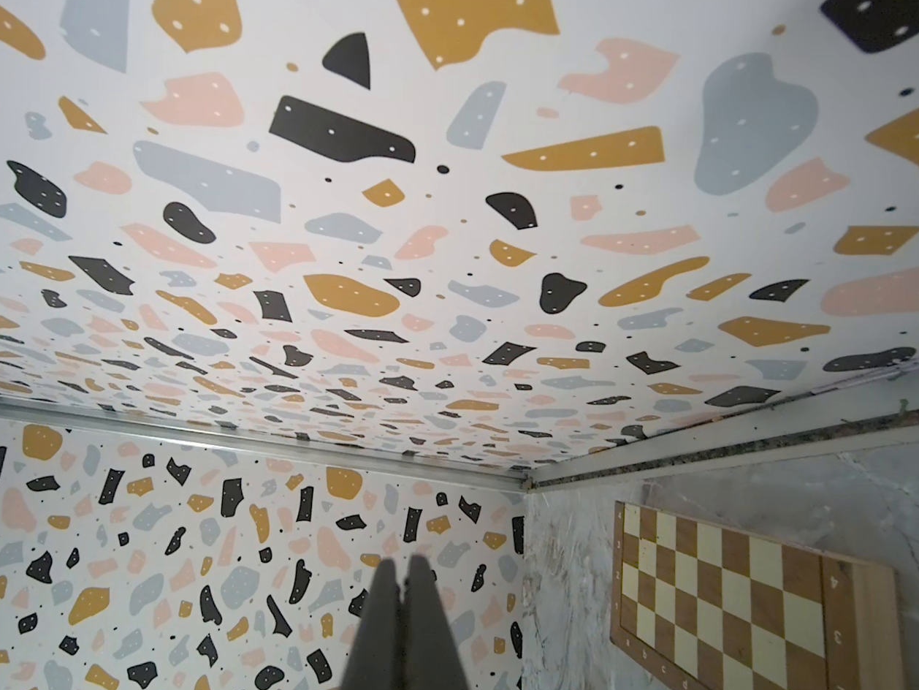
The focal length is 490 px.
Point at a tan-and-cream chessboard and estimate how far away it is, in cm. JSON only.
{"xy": [760, 624], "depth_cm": 31.1}
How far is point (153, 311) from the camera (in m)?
0.41
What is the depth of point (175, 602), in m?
0.77
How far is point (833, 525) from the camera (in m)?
0.31
